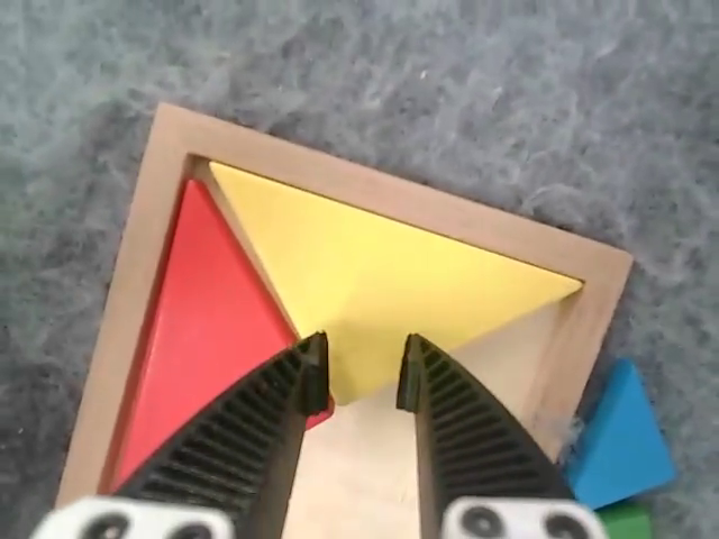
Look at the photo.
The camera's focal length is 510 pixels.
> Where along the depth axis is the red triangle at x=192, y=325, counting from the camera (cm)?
12.8 cm
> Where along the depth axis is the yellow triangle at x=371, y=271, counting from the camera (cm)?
12.7 cm
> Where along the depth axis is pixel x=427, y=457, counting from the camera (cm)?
9.0 cm
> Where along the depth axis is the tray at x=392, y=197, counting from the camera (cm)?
12.5 cm
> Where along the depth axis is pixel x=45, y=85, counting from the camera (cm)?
13.1 cm
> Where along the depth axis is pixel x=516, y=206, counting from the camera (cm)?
13.2 cm
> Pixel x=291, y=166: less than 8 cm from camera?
no
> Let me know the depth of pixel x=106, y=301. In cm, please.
13.6 cm
